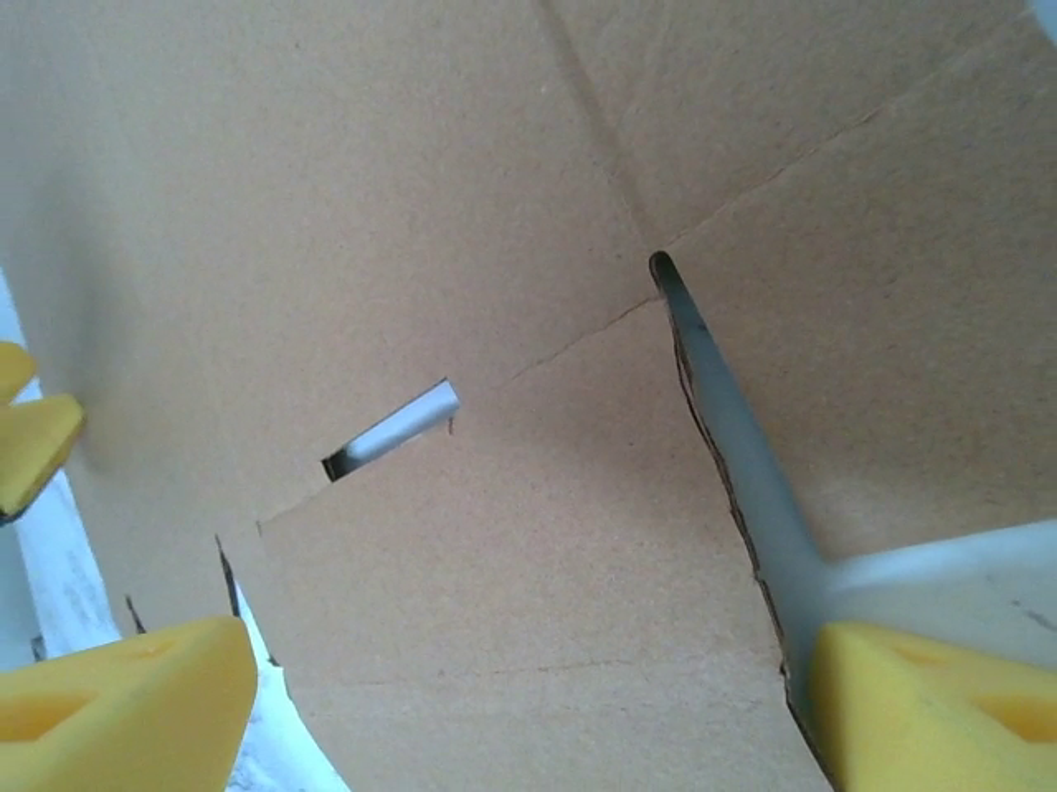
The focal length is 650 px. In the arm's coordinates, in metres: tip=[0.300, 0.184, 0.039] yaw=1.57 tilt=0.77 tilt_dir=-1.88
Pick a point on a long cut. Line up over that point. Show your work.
Long cut: pixel (727, 429)
Where the gripper would land: (641, 583)
Error right in the image: about 0.014 m
Error up in the image: about 0.030 m
Image right, in the arm's axes = (cos(yaw), sin(yaw)) = (cos(1.57), sin(1.57)) = (0.001, 1.000)
Image up, in the arm's axes = (-sin(yaw), cos(yaw)) = (-1.000, 0.001)
Move = error right * image right + error up * image up = 0.014 * (0.001, 1.000) + 0.030 * (-1.000, 0.001) = (-0.030, 0.014) m
Goal = tip + move = (0.300, 0.184) + (-0.030, 0.014) = (0.270, 0.198) m
Length of the move = sqrt((-0.030)^2 + 0.014^2) = 0.033 m
Lined up before the move (within 0.02 m)? 0.033 >= 0.02, so no
